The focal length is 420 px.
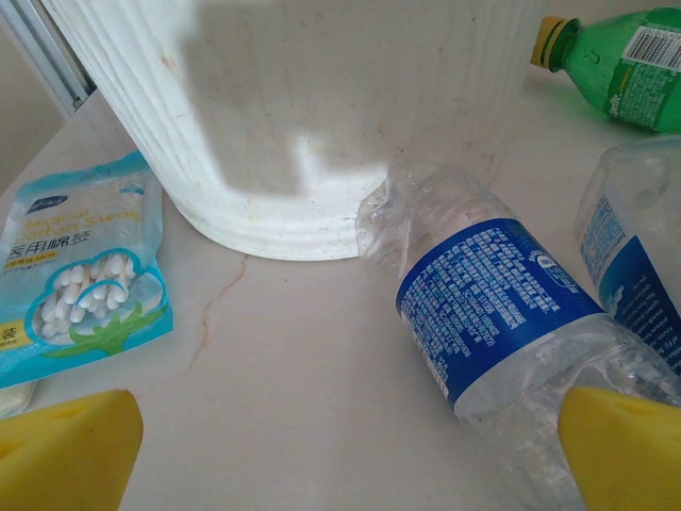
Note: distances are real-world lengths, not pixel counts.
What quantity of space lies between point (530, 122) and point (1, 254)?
0.323m

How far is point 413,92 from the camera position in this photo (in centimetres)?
14.7

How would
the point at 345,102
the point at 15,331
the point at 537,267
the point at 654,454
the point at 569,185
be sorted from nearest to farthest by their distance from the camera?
the point at 654,454
the point at 537,267
the point at 345,102
the point at 15,331
the point at 569,185

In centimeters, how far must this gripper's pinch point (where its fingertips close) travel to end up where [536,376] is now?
5.1

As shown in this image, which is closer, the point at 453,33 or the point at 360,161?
the point at 453,33

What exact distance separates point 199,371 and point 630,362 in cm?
15.5

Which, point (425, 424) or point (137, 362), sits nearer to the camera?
point (425, 424)

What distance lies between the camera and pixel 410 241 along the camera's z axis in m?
0.150

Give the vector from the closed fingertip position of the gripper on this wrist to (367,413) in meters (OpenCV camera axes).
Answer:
(0.008, 0.025, 0.064)

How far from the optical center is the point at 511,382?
11.0 centimetres

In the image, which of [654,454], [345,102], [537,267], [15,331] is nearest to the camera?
[654,454]

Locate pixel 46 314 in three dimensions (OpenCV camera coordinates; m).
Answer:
(-0.136, 0.027, 0.191)

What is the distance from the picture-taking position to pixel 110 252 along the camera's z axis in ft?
0.705

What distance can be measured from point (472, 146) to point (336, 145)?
0.205ft

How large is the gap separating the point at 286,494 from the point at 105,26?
166 millimetres

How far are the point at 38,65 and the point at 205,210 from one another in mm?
341

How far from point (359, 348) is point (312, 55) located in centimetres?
11.2

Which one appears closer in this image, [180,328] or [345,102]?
[345,102]

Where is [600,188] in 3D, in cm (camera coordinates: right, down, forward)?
(10.2, -2.6, 16.3)

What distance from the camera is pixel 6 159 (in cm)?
35.2

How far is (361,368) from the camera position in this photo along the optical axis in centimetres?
16.9

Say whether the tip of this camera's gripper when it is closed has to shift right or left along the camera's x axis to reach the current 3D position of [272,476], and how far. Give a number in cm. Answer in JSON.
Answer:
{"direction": "left", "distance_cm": 2.6}

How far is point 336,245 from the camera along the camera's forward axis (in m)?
0.199

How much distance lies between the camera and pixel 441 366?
12.8cm

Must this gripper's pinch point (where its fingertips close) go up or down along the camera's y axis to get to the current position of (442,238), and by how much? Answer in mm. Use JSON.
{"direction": "up", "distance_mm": 40}

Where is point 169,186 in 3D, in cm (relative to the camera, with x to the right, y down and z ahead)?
(-8.2, -3.3, 20.0)

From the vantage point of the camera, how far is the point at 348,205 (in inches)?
7.10
